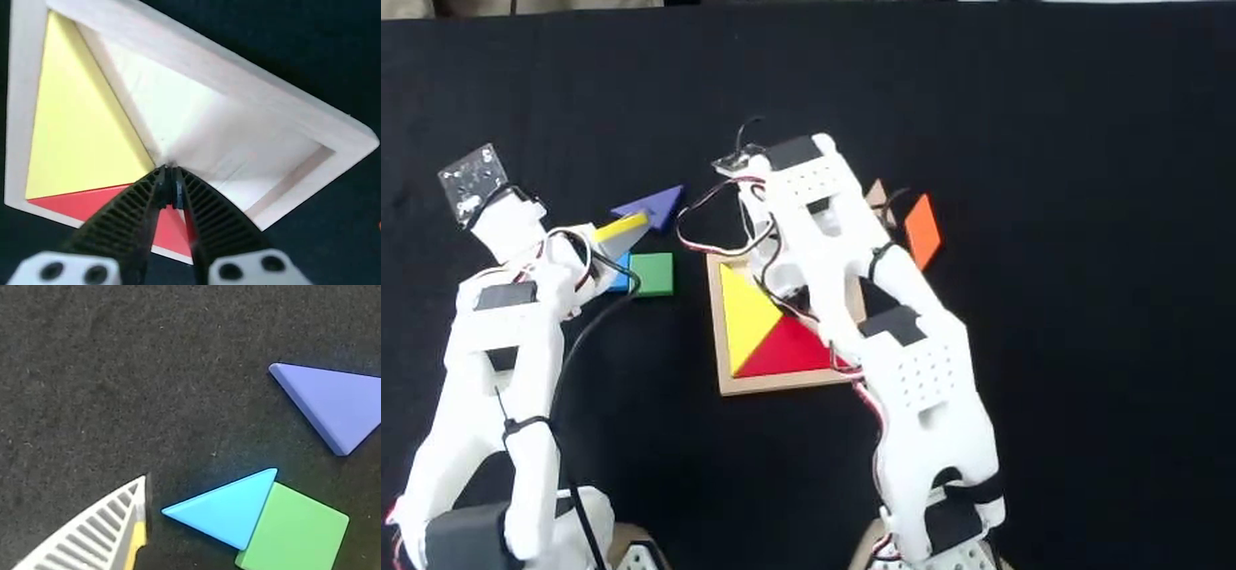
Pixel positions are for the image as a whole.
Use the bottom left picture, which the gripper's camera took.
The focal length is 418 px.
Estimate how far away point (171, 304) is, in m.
0.17
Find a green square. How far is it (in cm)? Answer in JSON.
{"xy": [292, 541], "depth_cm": 15.7}
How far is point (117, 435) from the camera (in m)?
0.16
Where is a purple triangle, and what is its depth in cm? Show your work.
Position in the image: (343, 399)
Opposite edges: (332, 452), (343, 373)
Apparent size = sqrt((343 - 332)**2 + (452 - 373)**2) = 80 px
Physical size ~ 3.2 cm
Distance = focal length * physical size / apparent size = 418 * 3.2 / 80 = 16.7 cm
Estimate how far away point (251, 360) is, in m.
0.17
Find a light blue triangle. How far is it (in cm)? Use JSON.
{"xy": [223, 508], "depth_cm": 15.3}
